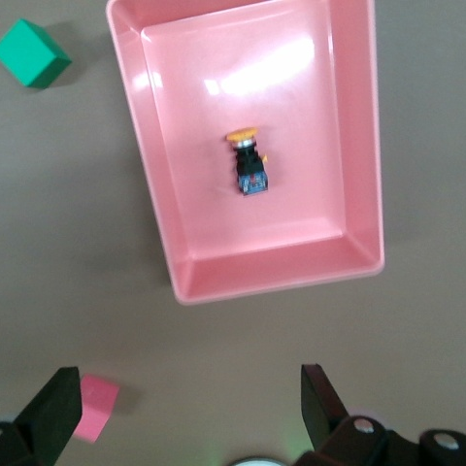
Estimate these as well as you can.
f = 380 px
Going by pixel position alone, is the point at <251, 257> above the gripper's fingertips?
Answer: Yes.
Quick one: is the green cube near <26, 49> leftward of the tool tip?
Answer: Yes.
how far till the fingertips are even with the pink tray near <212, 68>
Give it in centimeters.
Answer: 31
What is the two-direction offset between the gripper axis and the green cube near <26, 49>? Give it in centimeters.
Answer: left by 19; up by 23
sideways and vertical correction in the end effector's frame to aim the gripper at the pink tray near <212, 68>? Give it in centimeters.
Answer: right by 1; up by 22
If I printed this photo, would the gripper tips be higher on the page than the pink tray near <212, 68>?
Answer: No.
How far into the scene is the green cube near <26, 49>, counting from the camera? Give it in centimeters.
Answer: 39
